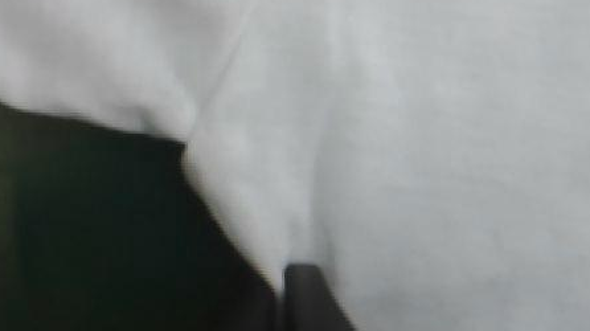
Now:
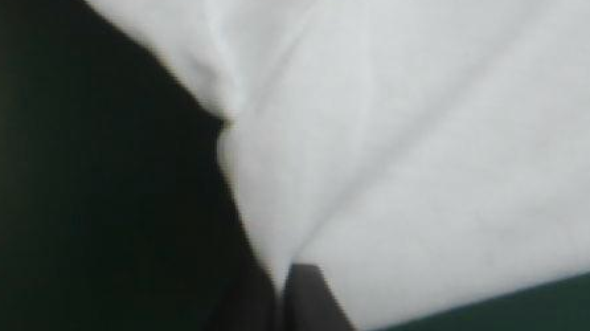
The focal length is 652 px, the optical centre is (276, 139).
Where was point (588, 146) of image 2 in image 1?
out of view
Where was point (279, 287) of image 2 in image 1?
on the gripper
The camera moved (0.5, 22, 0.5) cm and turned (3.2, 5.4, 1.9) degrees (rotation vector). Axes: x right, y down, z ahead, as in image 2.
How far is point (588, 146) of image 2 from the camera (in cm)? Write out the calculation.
Same point in image 1: out of view, so can't triangulate
Estimated depth ≈ 15.4 cm
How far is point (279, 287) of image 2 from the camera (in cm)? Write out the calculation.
Same point in image 1: it moves with the camera, so can't triangulate
Estimated depth ≈ 10.6 cm
